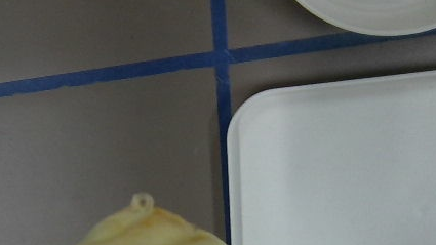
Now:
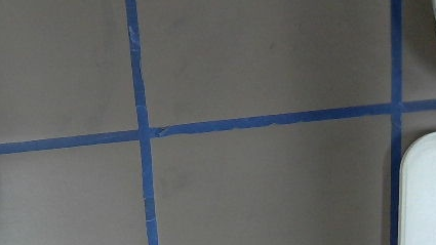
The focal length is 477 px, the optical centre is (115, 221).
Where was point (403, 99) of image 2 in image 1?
[230, 46]
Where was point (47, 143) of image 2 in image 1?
out of view
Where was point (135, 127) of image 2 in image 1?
out of view
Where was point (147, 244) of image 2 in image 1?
out of view
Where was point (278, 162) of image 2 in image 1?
[78, 133]
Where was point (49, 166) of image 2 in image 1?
out of view
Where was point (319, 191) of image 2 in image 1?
[133, 166]
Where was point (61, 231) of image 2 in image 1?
out of view
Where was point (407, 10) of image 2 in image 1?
out of view
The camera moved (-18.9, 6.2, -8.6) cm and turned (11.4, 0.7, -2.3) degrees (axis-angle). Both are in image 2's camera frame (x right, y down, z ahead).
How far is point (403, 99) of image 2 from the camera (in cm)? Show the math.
In image 1: (230, 46)
Lens distortion: small
Without the rotation = (230, 46) rotated by (-11.4, -0.7, 2.3) degrees = (223, 152)
Shift in x = 223 − 403 = -180 px
Pixels from centre = 223 − 115 = 108 px
Depth = (focal length × move right − pixels from centre × move ahead) / shift = (477 × (-18.9) − 108 × (-8.6)) / (-180) = (-9015.3 − (-928.8)) / (-180) = -8086.5 / (-180) = 44.9 cm
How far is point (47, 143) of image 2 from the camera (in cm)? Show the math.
In image 1: out of view, so can't triangulate
Depth ≈ 45.9 cm
